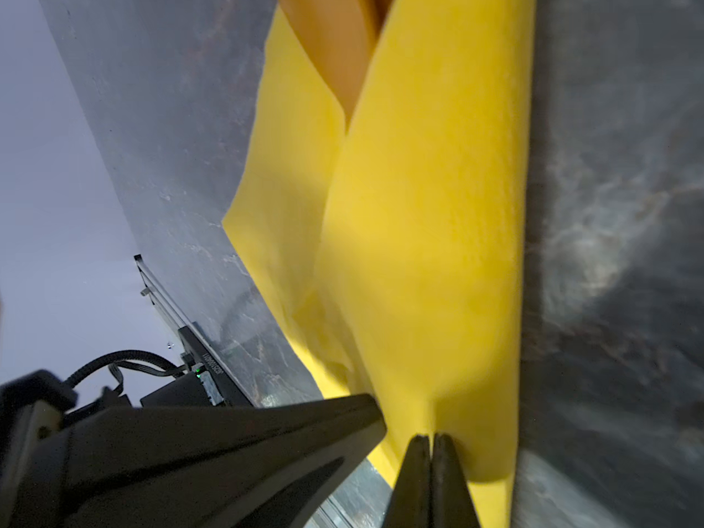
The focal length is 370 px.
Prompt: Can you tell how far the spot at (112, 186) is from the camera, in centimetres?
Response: 60.6

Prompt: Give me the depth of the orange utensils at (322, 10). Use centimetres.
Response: 8.2

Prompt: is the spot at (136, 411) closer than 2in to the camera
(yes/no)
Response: no

